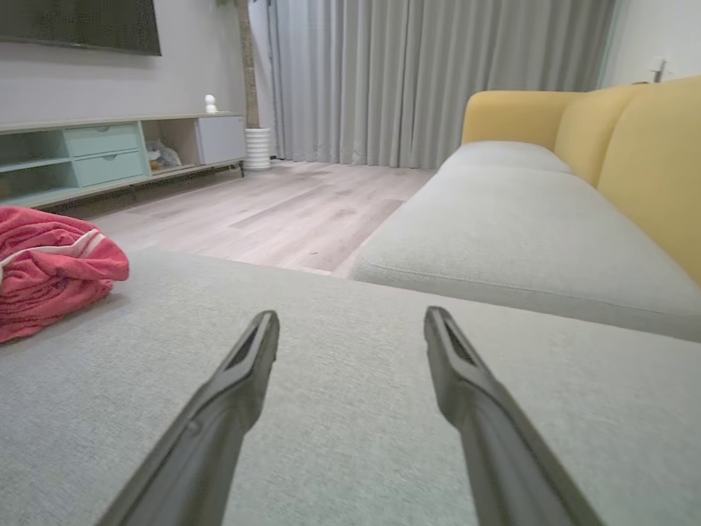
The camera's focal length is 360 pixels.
Q1. For this image, determine the depth of the spot at pixel [273, 161].
A1. 3.93 metres.

Q2. For this image, determine the depth of the spot at pixel [504, 147].
A2. 2.08 metres.

Q3. For this image, determine the depth of the spot at pixel [375, 104].
A3. 3.57 metres.

Q4. For this image, determine the depth of the spot at pixel [686, 266].
A4. 0.64 metres.

Q5. For this image, determine the depth of the spot at pixel [412, 408].
A5. 0.24 metres.

